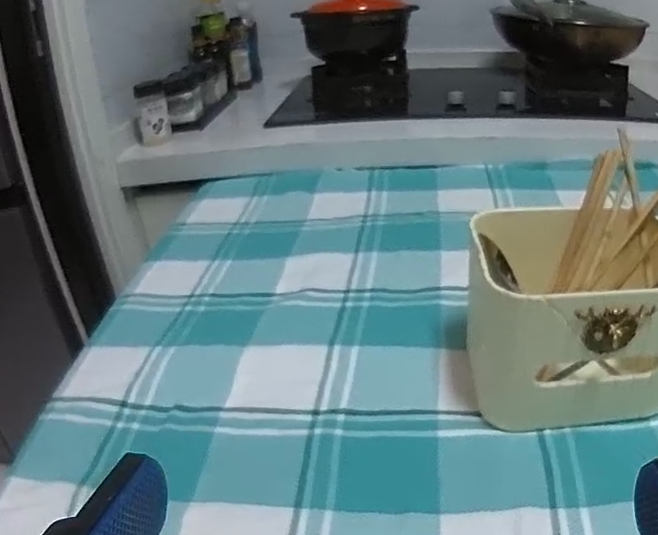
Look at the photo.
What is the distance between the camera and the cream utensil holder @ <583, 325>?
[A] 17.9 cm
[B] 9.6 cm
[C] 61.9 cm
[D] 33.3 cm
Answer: [D]
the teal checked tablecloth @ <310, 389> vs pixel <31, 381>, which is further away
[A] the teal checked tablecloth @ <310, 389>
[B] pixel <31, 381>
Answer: [B]
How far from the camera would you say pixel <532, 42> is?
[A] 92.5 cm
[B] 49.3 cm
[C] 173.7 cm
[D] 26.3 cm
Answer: [A]
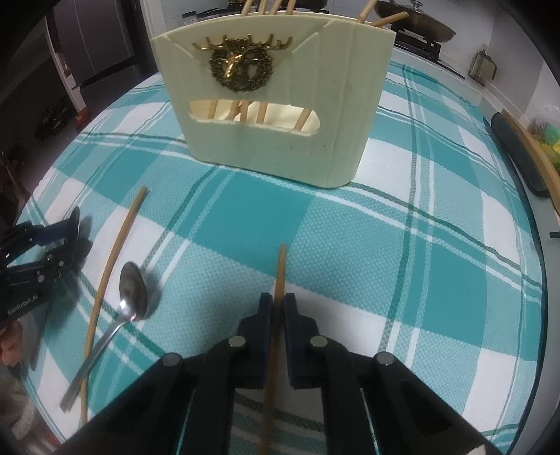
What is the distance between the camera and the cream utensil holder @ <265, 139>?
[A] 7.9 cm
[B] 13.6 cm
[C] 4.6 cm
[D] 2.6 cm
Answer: [B]
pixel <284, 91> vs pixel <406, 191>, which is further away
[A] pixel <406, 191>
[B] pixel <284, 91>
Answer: [A]
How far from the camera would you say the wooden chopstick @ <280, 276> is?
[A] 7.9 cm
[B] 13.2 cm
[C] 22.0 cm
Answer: [B]
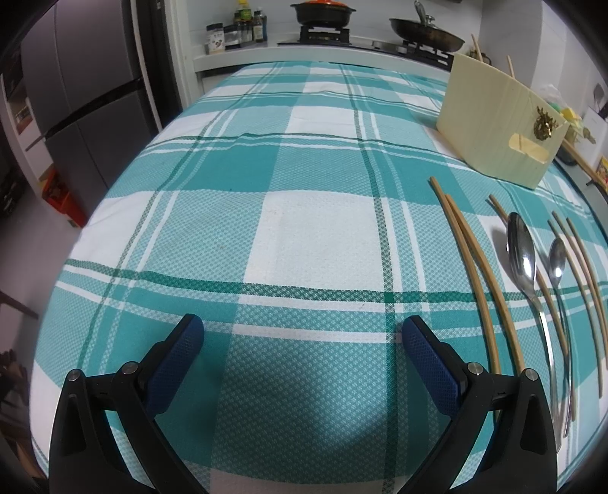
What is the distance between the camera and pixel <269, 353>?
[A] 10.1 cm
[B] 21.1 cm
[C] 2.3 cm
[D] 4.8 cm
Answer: [A]
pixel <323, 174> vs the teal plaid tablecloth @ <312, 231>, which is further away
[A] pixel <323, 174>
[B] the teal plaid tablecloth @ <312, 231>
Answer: [A]
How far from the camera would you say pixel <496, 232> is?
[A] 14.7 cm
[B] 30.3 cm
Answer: [A]
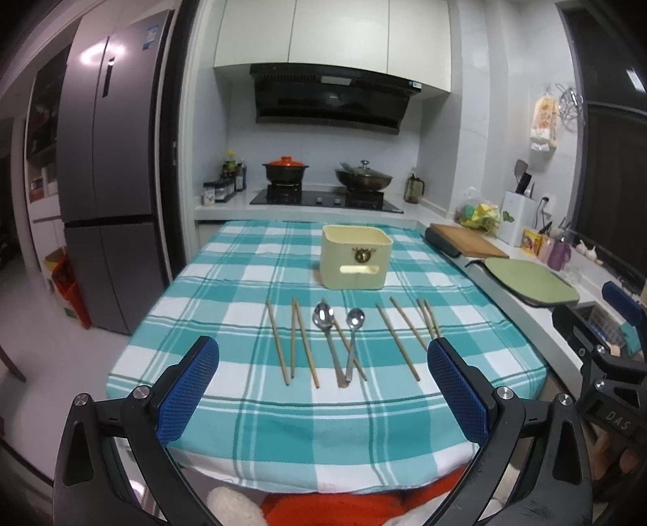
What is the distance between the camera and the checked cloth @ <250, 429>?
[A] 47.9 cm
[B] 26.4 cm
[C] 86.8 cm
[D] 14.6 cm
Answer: [B]
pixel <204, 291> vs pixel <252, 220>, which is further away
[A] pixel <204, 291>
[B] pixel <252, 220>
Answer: [B]
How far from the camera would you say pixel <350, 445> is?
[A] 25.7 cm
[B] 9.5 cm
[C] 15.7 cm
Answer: [A]
